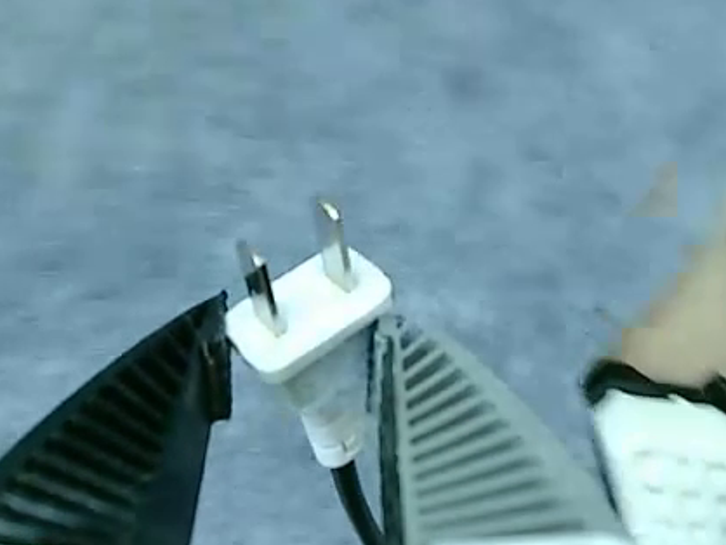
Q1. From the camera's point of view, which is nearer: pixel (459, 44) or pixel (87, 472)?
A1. pixel (87, 472)

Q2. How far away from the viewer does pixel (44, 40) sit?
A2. about 15.0cm

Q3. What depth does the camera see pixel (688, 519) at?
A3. about 20.2cm

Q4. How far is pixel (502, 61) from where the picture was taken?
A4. about 15.9cm

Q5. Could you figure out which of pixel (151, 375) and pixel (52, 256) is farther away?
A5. pixel (52, 256)

